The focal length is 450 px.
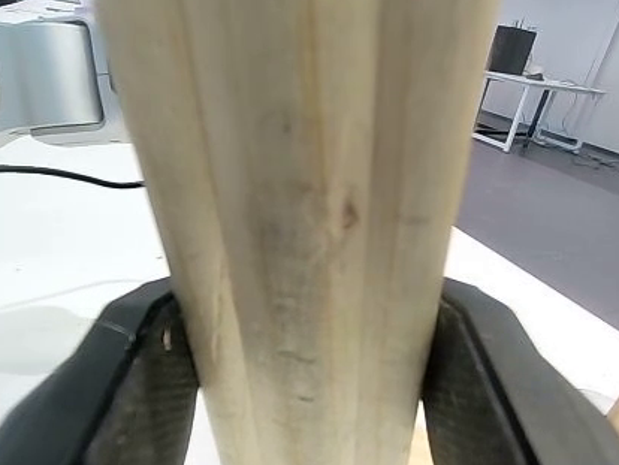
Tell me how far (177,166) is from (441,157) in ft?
0.119

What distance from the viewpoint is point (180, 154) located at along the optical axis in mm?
62

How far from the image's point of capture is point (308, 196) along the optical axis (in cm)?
6.1

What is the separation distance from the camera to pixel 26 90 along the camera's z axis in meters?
0.214

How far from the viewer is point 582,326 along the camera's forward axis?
409mm

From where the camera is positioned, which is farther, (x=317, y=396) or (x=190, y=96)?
(x=317, y=396)

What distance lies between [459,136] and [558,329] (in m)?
0.404

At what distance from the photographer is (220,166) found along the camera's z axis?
6.1cm

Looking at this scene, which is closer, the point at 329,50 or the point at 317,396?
the point at 329,50

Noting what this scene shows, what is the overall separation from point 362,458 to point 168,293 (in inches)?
1.96

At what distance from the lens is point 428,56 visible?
5.7 cm

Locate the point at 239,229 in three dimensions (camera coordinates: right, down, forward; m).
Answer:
(-0.010, 0.000, 0.064)

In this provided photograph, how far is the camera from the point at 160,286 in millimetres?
79

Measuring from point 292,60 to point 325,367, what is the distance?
47 mm

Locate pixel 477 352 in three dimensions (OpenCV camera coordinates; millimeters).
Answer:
(24, 17, 64)

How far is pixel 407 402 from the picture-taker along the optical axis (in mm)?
82

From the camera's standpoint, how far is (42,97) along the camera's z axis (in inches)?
8.52

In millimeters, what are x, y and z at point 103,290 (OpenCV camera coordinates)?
(-161, 46, 355)

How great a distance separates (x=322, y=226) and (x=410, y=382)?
35 mm

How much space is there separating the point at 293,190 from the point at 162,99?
0.020 meters
